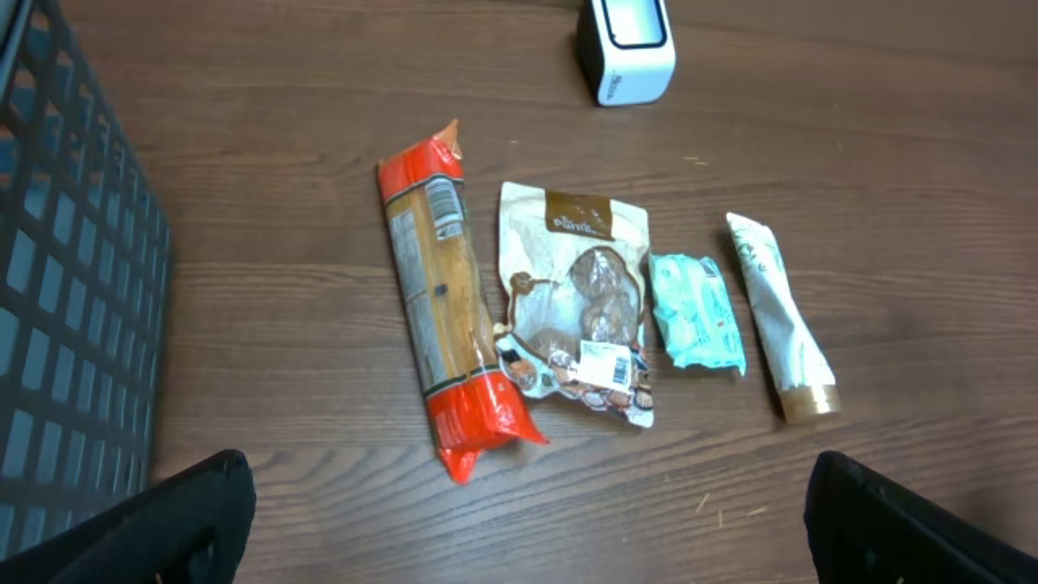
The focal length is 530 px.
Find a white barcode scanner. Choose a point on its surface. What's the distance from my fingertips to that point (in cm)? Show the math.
Where the fingertips would meet: at (515, 480), depth ≈ 9.5 cm
White barcode scanner: at (625, 41), depth ≈ 56.4 cm
Forward = object depth - fingertip depth = 56.4 - 9.5 = 46.9 cm
Right of the fingertips ≈ 11.3 cm
Down from the fingertips ≈ -30.5 cm
Distance = √(forward² + right² + down²) = √(46.9² + 11.3² + (-30.5)²) = 57.1 cm
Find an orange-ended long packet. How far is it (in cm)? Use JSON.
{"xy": [474, 399], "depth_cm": 38.9}
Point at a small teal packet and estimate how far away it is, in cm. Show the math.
Pixel: (693, 313)
Edge pixels: (676, 255), (709, 367)
Span in pixels = √((709 - 676)² + (367 - 255)²) = 117 px
True span ≈ 11.3 cm
Distance = focal length · true span / span in pixels = 530 · 11.3 / 117 = 51.2 cm
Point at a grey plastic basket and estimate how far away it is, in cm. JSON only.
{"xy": [85, 227], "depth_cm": 27.0}
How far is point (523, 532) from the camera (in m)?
0.41
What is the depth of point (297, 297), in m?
0.45
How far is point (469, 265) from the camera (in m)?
0.43
